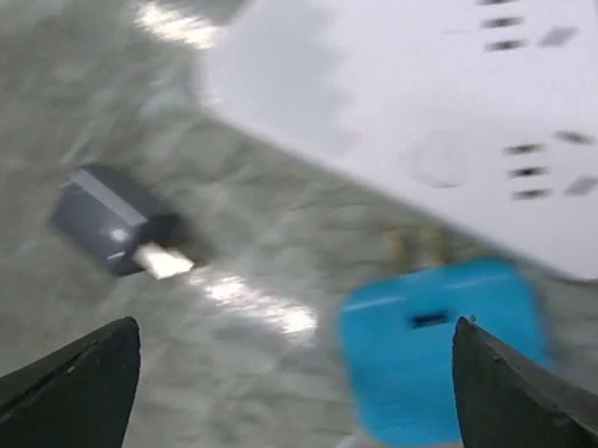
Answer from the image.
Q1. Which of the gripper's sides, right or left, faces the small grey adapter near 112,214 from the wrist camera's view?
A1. left

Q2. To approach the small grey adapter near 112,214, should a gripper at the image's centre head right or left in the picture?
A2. left

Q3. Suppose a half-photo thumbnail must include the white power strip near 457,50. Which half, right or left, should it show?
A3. right

